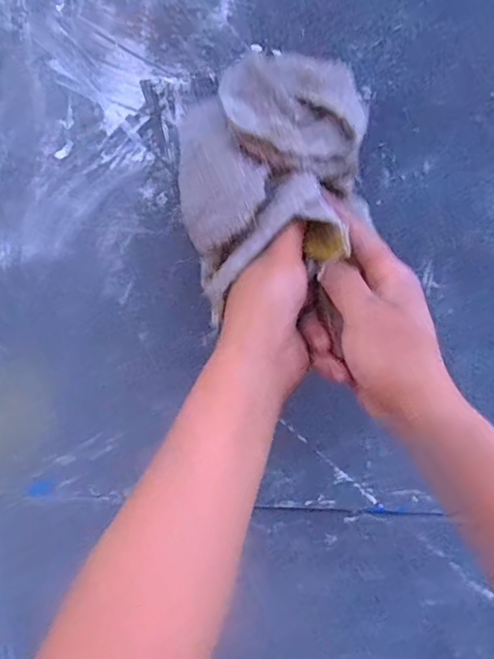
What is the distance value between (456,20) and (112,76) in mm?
254

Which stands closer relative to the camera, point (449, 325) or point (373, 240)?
point (373, 240)

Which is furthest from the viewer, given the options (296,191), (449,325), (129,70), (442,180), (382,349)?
(449,325)

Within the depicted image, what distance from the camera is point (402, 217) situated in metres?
0.434

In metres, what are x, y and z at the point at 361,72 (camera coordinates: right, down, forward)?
(0.085, -0.192, 0.384)

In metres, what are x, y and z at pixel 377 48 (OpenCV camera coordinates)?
(0.096, -0.206, 0.378)

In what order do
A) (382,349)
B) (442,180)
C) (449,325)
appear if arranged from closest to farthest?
(382,349)
(442,180)
(449,325)

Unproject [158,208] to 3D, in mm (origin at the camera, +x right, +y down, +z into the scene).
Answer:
(-72, -98, 418)

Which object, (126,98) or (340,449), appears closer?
(126,98)

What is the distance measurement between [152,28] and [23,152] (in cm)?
13.4

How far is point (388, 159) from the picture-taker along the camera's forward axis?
1.361 feet

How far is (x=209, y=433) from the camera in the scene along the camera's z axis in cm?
28.2

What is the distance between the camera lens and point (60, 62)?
0.370 m

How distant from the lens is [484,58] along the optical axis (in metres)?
0.383

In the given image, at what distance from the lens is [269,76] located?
1.144ft

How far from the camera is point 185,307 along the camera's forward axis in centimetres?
44.5

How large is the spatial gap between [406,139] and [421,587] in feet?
1.587

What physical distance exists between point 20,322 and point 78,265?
0.076 meters

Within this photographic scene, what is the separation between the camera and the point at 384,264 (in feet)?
1.022

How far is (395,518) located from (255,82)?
43.8cm

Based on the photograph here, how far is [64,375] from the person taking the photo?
1.543ft

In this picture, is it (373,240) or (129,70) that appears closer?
(373,240)

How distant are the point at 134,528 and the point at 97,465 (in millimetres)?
255
